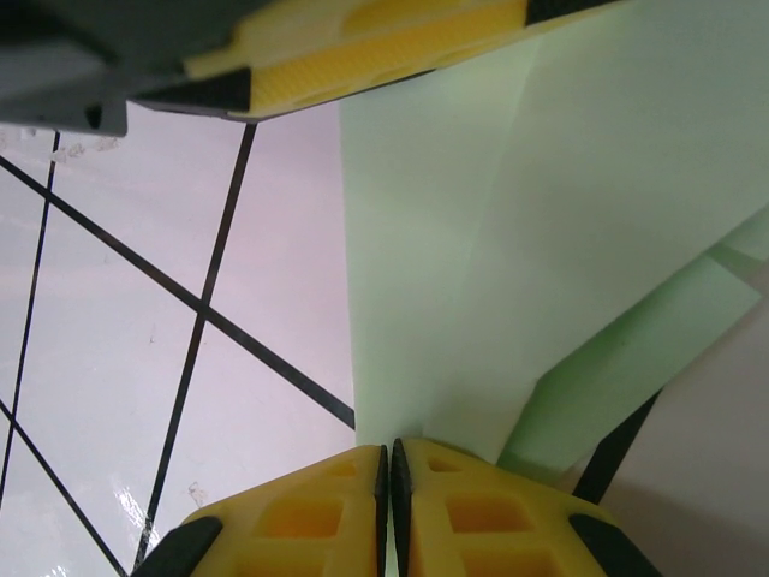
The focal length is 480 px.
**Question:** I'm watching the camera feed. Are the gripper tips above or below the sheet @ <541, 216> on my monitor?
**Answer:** Below.

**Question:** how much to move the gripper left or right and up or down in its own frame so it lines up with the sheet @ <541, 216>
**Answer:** Right by 2.3 cm, then up by 4.9 cm.

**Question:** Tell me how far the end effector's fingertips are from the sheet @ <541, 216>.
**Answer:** 5.5 cm.

